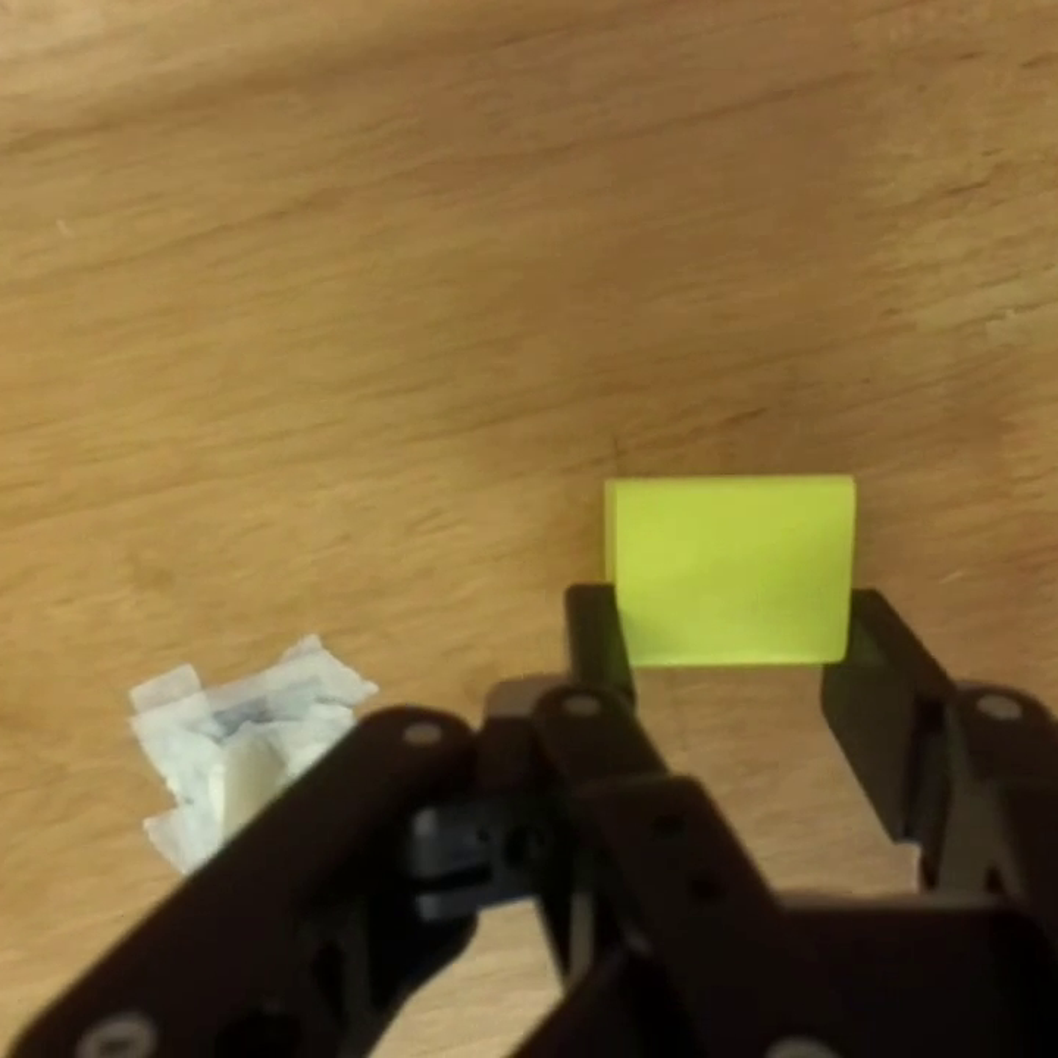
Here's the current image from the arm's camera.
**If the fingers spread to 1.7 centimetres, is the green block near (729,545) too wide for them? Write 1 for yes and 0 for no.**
1

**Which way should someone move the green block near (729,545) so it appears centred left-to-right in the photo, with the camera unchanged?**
left

